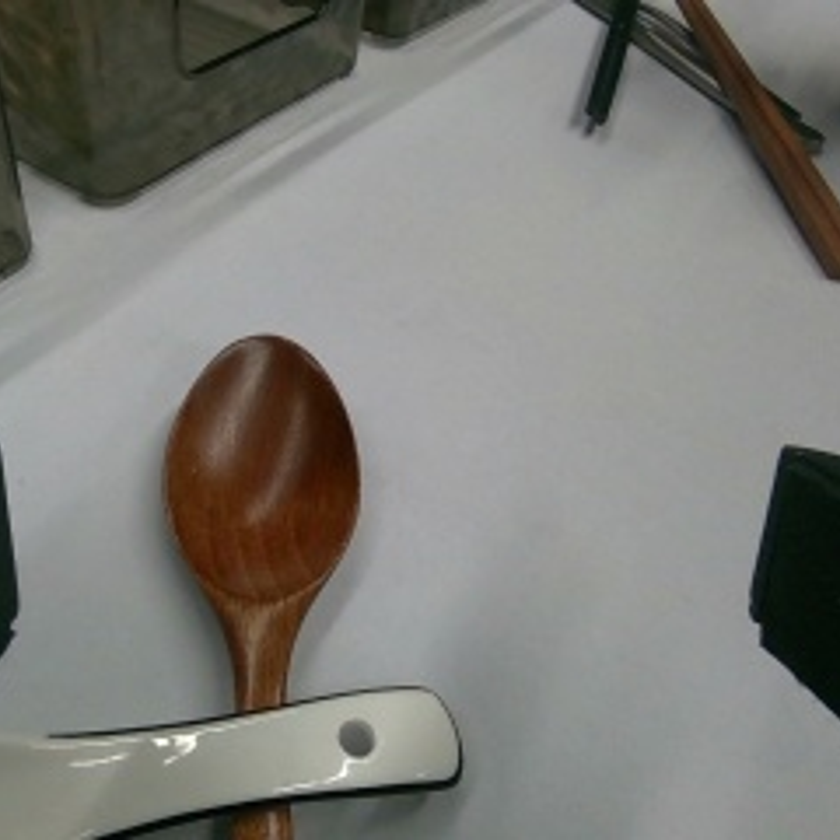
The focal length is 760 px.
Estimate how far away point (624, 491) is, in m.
0.187
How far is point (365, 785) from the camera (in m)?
0.122
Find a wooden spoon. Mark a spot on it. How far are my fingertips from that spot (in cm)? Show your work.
Where the fingertips would meet: at (379, 470), depth ≈ 11.4 cm
Wooden spoon: at (260, 449), depth ≈ 16.7 cm
Forward = object depth - fingertip depth = 16.7 - 11.4 = 5.3 cm
Right of the fingertips ≈ -2.1 cm
Down from the fingertips ≈ -0.1 cm
Distance = sqrt(forward^2 + right^2 + down^2) = sqrt(5.3^2 + (-2.1)^2 + (-0.1)^2) = 5.7 cm
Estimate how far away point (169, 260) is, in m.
0.228
